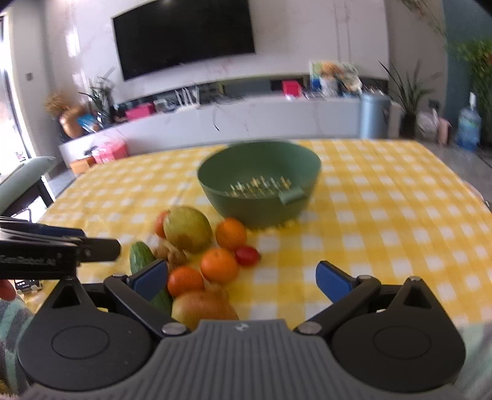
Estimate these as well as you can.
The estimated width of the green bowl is 6.8 inches.
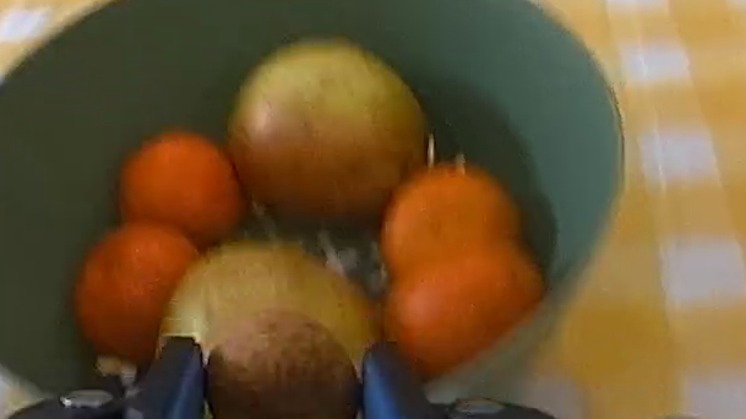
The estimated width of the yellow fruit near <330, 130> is 2.6 inches.
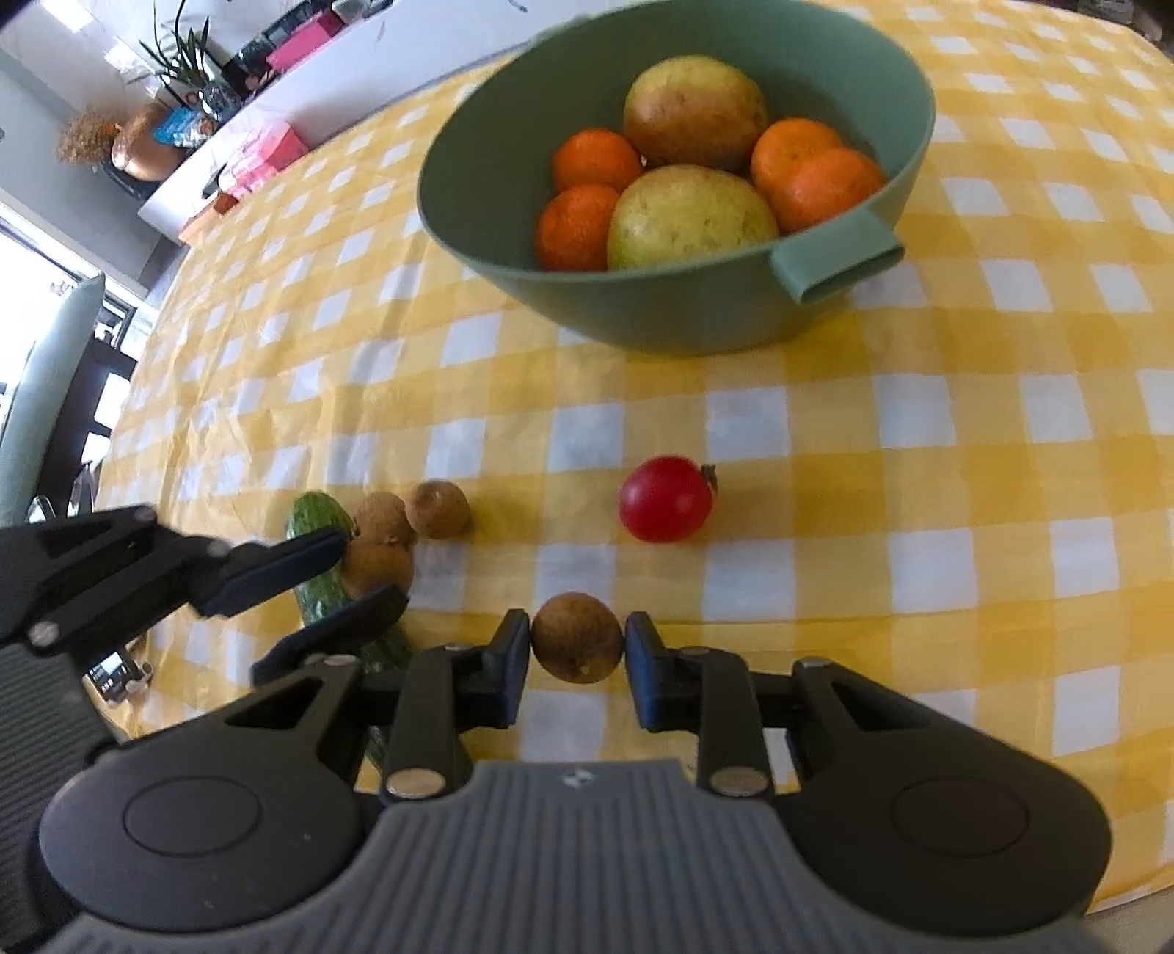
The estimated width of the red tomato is 1.2 inches.
